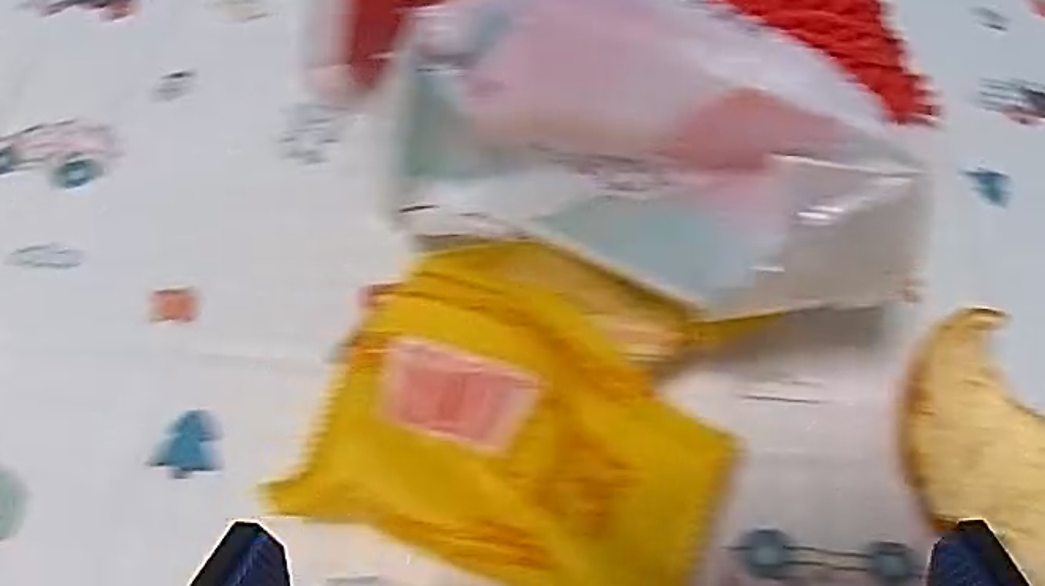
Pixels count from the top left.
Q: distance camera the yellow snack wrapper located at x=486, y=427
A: 20.2 cm
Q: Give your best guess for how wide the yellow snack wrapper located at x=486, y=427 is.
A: 8.6 cm
